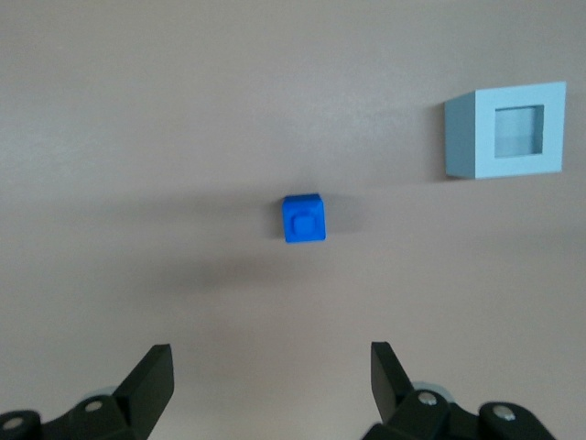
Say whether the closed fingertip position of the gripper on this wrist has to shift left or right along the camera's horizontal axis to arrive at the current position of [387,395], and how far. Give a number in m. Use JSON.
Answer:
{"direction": "right", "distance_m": 0.038}

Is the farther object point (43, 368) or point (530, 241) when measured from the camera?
point (43, 368)

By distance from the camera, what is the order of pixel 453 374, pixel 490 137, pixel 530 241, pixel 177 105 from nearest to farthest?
pixel 490 137 < pixel 177 105 < pixel 530 241 < pixel 453 374

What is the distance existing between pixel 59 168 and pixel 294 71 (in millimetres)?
326

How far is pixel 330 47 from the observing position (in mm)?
424

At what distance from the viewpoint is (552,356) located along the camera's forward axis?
498 millimetres

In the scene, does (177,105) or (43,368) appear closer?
(177,105)

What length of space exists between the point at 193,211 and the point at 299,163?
0.152 metres

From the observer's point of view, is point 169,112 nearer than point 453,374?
Yes

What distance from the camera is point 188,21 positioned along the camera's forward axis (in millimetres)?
419

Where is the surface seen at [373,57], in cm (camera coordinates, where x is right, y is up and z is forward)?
(9.2, 19.8, 42.6)

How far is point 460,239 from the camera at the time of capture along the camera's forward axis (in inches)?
18.39

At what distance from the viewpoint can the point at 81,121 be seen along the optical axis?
44.1 cm

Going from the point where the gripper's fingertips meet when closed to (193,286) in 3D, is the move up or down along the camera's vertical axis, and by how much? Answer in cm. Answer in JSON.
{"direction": "down", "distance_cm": 3.7}

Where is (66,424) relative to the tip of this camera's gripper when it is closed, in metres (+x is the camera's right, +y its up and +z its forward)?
(-0.051, -0.001, -0.062)

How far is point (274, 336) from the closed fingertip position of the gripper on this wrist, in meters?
0.358

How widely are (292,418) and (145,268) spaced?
0.306m

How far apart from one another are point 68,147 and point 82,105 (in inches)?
2.21

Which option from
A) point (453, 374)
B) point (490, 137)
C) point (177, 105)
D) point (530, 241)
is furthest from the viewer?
point (453, 374)

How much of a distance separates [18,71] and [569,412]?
0.881m

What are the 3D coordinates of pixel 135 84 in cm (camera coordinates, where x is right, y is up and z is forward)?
(-20.0, 16.8, 43.3)

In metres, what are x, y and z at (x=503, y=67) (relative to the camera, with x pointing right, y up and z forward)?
(0.252, 0.187, 0.427)

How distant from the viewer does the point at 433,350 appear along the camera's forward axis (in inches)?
19.59

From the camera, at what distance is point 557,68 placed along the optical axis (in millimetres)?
427

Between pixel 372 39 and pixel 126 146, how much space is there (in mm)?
332

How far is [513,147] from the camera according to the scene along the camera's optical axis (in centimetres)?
37.6

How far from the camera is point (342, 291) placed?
0.482 meters
